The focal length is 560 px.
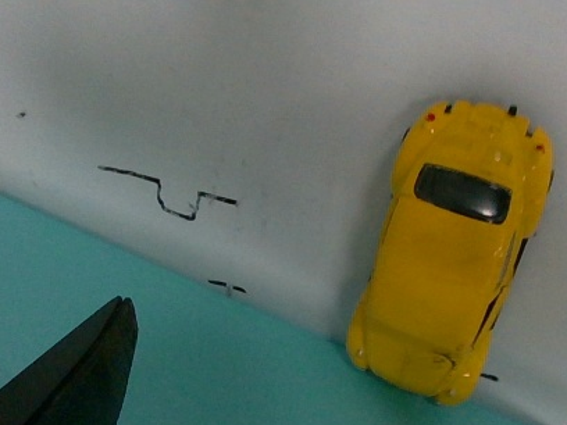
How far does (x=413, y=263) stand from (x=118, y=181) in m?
0.143

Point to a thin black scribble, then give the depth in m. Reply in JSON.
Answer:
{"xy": [160, 200], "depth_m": 0.242}

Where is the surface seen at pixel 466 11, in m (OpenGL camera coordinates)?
(0.056, 0.062, -0.165)

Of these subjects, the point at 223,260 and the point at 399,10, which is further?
the point at 223,260

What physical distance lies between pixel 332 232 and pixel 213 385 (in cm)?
6.9

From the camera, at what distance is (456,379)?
7.17 inches

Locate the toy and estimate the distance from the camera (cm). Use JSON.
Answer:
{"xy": [457, 246], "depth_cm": 15.2}

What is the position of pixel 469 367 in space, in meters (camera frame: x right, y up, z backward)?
(0.060, -0.050, -0.180)

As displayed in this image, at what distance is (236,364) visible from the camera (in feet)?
0.664

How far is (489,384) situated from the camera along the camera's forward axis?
0.203m

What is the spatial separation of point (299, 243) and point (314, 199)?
0.020m

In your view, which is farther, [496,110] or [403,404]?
[403,404]

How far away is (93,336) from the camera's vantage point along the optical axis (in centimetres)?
8.7

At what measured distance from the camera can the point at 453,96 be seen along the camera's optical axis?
17.5 centimetres

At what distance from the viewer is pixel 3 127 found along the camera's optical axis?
266mm

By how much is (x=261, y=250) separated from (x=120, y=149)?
7.6cm

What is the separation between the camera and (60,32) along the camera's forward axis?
0.763ft

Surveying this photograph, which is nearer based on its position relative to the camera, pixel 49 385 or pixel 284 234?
pixel 49 385

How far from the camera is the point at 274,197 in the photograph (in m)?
0.217
